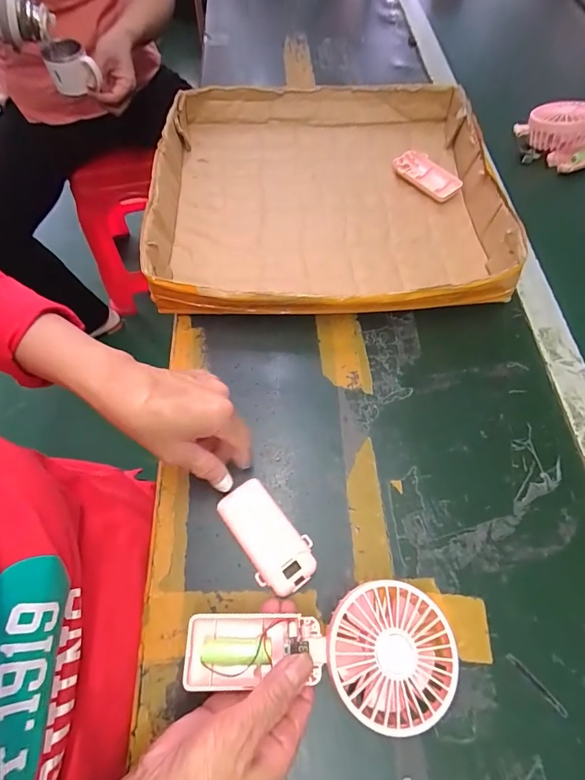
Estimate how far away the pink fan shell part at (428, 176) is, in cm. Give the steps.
Endpoints: (398, 156), (453, 195)
True size ≈ 9.4 cm
Apparent size = √((453 − 398)² + (195 − 156)²) = 67 px
Focal length ≈ 400 px
Depth = focal length × true size / apparent size = 400 × 9.4 / 67 = 56.1 cm
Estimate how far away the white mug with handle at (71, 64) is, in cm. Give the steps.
Endpoints: (56, 39), (82, 96)
True size ≈ 10.2 cm
Apparent size = √((82 − 56)² + (96 − 39)²) = 63 px
Depth = focal length × true size / apparent size = 400 × 10.2 / 63 = 64.8 cm
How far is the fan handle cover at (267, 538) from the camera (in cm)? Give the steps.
Endpoints: (235, 488), (302, 586)
True size ≈ 10.1 cm
Apparent size = √((302 − 235)² + (586 − 488)²) = 119 px
Depth = focal length × true size / apparent size = 400 × 10.1 / 119 = 33.9 cm
